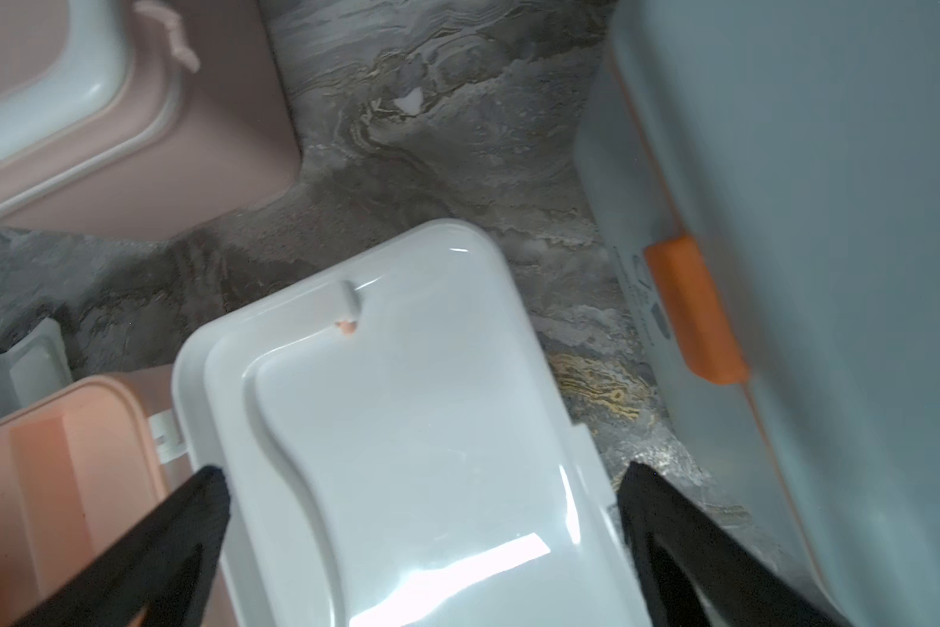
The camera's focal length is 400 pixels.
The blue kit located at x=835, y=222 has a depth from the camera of 4.2 inches.
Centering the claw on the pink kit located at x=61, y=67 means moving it 6.0 inches left and 3.2 inches up.
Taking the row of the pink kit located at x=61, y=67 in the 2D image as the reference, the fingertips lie below it.
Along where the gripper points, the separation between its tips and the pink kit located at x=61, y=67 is 4.5 inches.
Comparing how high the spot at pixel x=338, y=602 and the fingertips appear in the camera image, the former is lower.
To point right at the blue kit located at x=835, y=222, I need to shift 4.3 inches right and 1.9 inches up.
